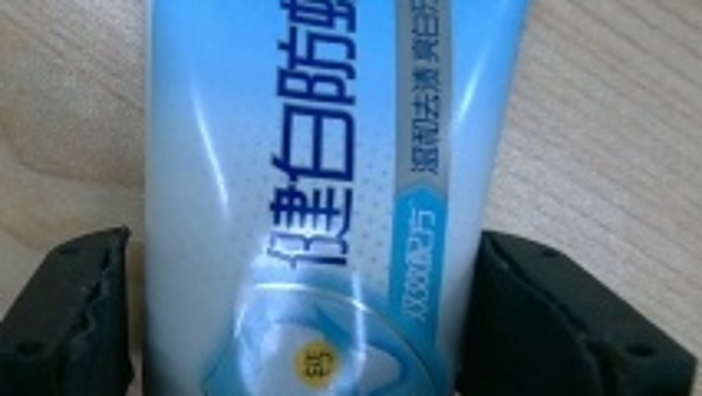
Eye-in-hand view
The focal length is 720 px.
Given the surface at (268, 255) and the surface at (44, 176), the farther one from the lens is the surface at (44, 176).
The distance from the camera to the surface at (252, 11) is 0.079 meters.
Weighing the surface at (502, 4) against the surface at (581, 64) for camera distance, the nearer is the surface at (502, 4).
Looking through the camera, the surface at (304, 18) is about 0.080 meters away.
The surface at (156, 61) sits 0.078 meters from the camera.
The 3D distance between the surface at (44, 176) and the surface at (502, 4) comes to 0.068 meters.
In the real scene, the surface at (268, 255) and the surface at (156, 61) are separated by 0.025 meters, point to point.
